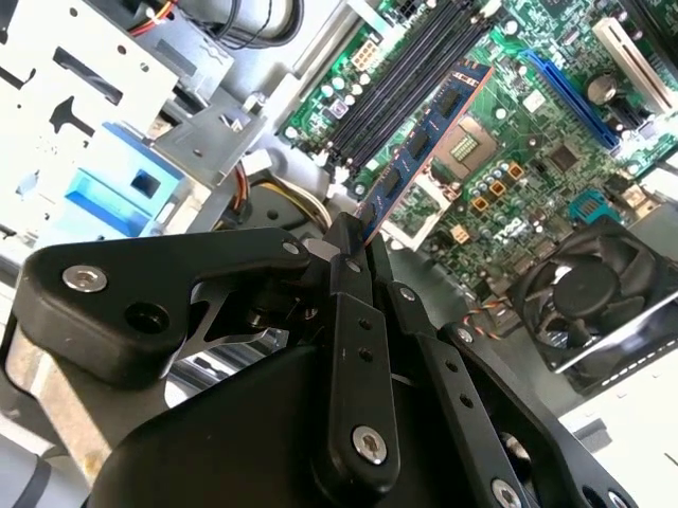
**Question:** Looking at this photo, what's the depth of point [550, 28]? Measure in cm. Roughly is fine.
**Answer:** Roughly 29cm

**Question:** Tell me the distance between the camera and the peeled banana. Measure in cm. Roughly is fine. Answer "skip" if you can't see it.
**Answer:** skip

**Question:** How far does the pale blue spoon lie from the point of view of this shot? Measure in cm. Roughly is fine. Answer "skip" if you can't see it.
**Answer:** skip

